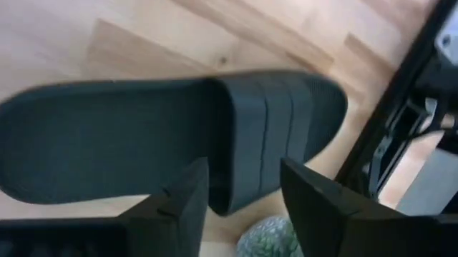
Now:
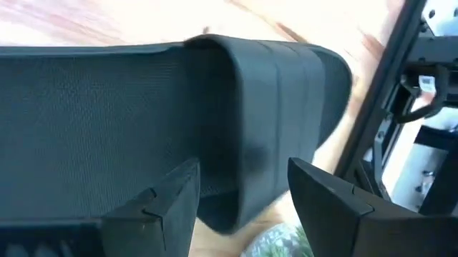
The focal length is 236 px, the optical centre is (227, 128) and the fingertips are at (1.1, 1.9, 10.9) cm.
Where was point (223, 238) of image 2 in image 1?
[221, 220]
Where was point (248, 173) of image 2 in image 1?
[238, 173]
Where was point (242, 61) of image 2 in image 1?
[236, 97]
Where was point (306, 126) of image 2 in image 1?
[292, 143]
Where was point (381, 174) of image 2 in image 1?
[376, 186]
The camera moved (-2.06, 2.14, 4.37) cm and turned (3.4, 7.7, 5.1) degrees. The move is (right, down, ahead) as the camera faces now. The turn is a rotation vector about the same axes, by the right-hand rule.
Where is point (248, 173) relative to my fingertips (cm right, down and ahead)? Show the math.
In image 1: (238, 173)
Lens distortion: small
Without the rotation = (238, 173) rotated by (-3.4, -7.7, -5.1) degrees = (211, 188)
Shift in x = 211 - 248 = -37 px
Pixels from centre = 211 - 227 = -16 px
Depth = (focal length · move right - pixels from centre · move ahead) / shift = (236 · (-2.06) - (-16) · 4.37) / (-37) = (-486.16 - (-69.92)) / (-37) = -416.24 / (-37) = 11.2 cm
Right of the camera = (x - centre x) · depth / focal length = (248 - 227) · 11.2 / 236 = 1.0 cm
Down from the camera = (y - centre y) · depth / focal length = (173 - 128) · 11.2 / 236 = 2.1 cm
Offset = (right, down, depth) - fingertips = (1.0, 2.1, 11.2) - (1.1, 1.9, 10.9) = (-0.1, 0.2, 0.3) cm
If I closed now, would that point be between the fingertips? yes
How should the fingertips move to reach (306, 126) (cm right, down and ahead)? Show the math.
In image 1: (292, 143)
Lens distortion: small
Without the rotation = (292, 143) rotated by (-3.4, -7.7, -5.1) degrees = (261, 152)
Shift in x = 261 - 306 = -45 px
Pixels from centre = 261 - 227 = 34 px
Depth = (focal length · move right - pixels from centre · move ahead) / shift = (236 · (-2.06) - 34 · 4.37) / (-45) = (-486.16 - 148.58) / (-45) = -634.74 / (-45) = 14.1 cm
Right of the camera = (x - centre x) · depth / focal length = (306 - 227) · 14.1 / 236 = 4.7 cm
Down from the camera = (y - centre y) · depth / focal length = (126 - 128) · 14.1 / 236 = -0.1 cm
Offset = (right, down, depth) - fingertips = (4.7, -0.1, 14.1) - (1.1, 1.9, 10.9) = (3.6, -2.0, 3.2) cm
If I closed now, would that point be between the fingertips? no
